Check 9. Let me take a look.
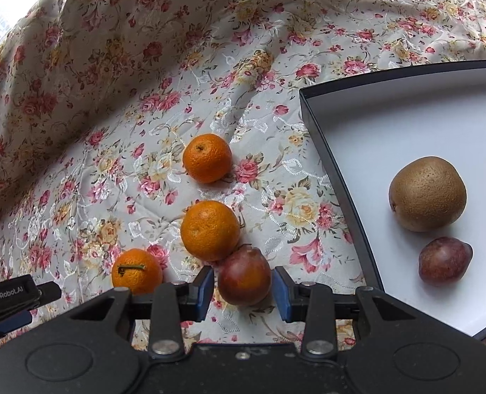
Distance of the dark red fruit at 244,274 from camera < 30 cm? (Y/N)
Y
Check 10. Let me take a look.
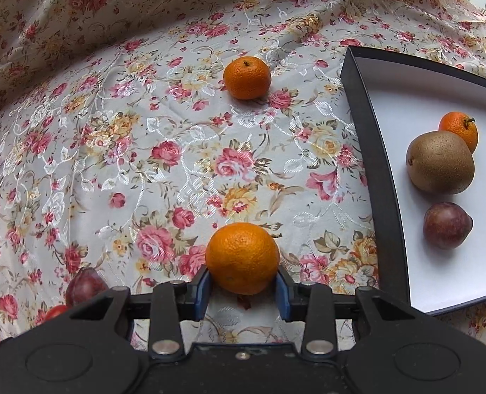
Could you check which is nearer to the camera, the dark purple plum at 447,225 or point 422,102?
The dark purple plum at 447,225 is closer.
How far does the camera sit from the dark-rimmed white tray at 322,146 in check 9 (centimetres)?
Looks like 17.8 cm.
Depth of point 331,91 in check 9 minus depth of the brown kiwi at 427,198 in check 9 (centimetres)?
5.5 cm farther.
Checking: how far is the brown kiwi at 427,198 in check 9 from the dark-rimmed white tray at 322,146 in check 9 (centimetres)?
~8.2 cm
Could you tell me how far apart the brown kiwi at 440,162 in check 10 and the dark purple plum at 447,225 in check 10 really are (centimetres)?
Just about 4.4 cm.
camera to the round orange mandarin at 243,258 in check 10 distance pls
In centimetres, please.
It's roughly 12.1 cm from the lens.
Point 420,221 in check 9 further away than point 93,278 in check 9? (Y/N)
N
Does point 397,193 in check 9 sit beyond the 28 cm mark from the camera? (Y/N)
N
